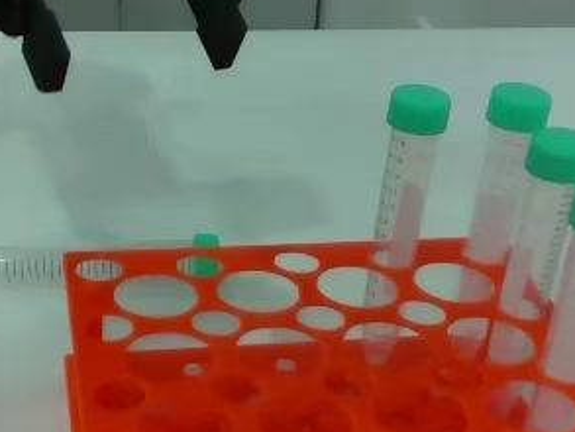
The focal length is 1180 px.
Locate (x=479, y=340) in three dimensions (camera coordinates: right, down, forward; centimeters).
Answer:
(6.7, 4.4, 42.0)

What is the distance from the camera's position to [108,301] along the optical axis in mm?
404

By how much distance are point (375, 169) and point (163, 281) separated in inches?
7.11

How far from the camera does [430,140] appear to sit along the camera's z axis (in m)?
0.412

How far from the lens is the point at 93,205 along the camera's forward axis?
57.0 cm

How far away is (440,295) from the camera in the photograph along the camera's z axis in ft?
1.450

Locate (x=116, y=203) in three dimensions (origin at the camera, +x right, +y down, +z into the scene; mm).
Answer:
(-83, -6, 574)

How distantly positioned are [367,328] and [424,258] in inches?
1.59

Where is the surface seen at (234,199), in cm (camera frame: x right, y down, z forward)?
(-2.6, -0.8, 58.9)

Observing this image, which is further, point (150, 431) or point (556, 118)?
point (556, 118)

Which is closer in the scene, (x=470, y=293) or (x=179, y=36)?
(x=470, y=293)

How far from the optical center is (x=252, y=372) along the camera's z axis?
388 millimetres

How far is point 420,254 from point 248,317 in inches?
2.95

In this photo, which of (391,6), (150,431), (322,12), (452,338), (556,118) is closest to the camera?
(150,431)

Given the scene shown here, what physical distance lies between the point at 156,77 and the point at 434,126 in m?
0.335

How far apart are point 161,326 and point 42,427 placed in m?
0.068

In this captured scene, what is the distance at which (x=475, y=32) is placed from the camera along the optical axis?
82.3 centimetres

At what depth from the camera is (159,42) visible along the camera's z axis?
76.1cm

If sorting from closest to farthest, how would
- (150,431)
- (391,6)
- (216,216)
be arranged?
(150,431)
(216,216)
(391,6)

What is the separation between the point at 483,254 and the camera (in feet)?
1.437

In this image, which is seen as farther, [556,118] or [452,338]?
[556,118]

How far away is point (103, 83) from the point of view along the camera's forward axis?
0.697m

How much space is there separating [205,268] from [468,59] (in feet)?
1.303
